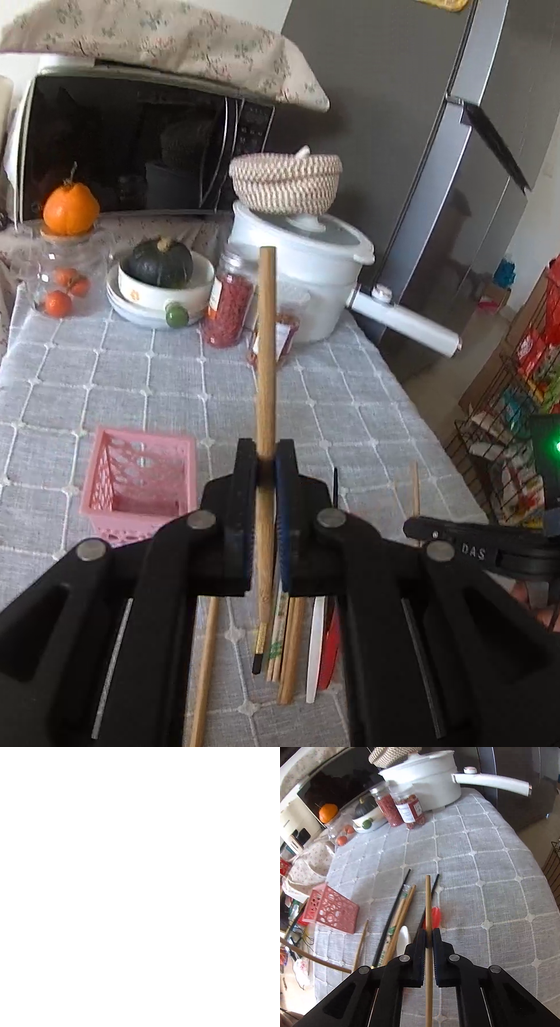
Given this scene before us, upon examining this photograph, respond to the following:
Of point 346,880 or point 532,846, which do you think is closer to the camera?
point 346,880

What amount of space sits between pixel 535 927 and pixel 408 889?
0.227 meters

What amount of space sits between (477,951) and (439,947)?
105mm

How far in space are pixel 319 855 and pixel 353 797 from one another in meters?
0.318

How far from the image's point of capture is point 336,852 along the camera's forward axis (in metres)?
0.466

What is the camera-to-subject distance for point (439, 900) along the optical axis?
21.6 cm

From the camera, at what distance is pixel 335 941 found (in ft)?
0.834

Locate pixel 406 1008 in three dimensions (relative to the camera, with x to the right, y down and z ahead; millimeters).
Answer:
(-26, 186, 141)

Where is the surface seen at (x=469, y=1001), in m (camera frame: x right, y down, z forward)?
(0.021, 0.049, 0.038)

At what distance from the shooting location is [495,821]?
0.257 m

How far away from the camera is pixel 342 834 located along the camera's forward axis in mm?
466

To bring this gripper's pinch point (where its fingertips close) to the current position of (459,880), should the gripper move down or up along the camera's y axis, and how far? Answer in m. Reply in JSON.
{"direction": "up", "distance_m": 0.059}

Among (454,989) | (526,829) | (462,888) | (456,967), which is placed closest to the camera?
(456,967)

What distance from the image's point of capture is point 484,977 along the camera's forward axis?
56mm

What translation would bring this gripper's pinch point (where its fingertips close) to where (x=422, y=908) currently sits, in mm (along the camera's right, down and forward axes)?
(-6, -11, 95)

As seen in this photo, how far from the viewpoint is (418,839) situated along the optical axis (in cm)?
31.1

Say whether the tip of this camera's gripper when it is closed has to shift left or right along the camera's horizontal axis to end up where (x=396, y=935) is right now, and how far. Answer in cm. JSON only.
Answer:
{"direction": "left", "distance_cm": 5.0}

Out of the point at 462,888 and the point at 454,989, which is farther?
the point at 462,888

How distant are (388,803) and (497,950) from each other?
411 millimetres

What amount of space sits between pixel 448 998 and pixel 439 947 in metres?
0.123

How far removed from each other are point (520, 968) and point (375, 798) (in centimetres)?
48.5

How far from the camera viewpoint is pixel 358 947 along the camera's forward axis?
21.9 centimetres

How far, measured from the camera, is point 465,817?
29.7cm

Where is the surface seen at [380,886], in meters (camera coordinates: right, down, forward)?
(-0.085, -0.003, 0.280)

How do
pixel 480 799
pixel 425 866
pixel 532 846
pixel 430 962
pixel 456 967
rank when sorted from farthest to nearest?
pixel 532 846 > pixel 480 799 > pixel 425 866 > pixel 430 962 > pixel 456 967

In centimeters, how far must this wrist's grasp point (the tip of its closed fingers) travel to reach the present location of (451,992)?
10.4
